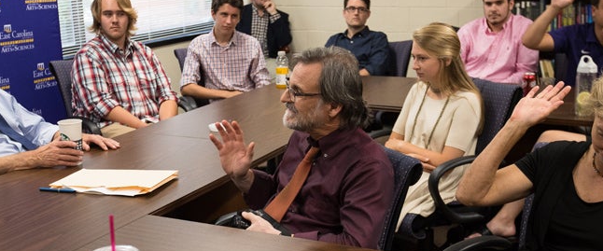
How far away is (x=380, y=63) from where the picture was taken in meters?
5.36

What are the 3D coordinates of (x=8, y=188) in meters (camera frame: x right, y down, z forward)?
(-1.03, 0.22, 2.46)

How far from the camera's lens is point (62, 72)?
4.20 m

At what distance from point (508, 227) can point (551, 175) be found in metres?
0.40

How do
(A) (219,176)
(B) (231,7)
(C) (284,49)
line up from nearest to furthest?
(A) (219,176), (B) (231,7), (C) (284,49)

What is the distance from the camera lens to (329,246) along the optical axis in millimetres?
1920

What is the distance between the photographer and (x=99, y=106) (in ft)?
13.6

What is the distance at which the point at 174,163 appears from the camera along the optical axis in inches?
109

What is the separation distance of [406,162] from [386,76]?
273 centimetres

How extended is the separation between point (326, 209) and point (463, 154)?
107 centimetres

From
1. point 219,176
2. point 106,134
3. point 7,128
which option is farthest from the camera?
point 106,134

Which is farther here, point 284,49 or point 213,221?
point 284,49

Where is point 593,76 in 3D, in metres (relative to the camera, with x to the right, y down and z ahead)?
(1.56, -0.26, 3.82)

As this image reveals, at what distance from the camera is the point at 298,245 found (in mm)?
1922

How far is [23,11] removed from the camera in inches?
184

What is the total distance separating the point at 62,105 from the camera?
16.7 ft

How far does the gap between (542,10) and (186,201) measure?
4.32 m

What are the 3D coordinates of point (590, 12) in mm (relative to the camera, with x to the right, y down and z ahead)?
(2300, -901, 5688)

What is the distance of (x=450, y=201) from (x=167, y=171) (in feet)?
4.02

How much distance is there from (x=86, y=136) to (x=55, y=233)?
1054 mm

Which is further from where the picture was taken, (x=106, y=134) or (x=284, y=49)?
(x=284, y=49)

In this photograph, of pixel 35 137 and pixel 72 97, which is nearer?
pixel 35 137

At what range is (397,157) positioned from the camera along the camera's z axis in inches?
91.6
